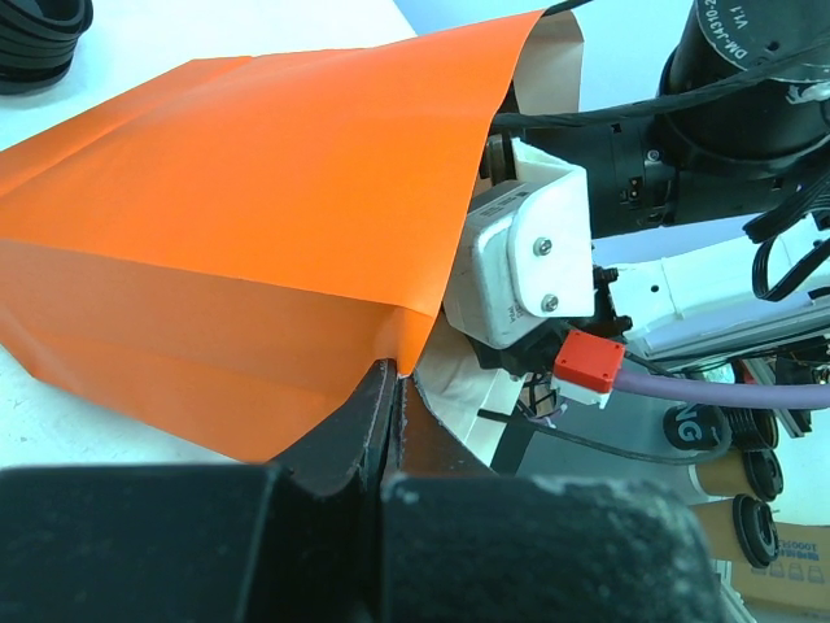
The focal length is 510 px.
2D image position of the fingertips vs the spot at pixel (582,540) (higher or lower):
higher
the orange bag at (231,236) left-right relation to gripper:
left
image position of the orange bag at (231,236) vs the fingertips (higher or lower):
higher
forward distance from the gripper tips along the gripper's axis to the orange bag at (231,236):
0.039 metres
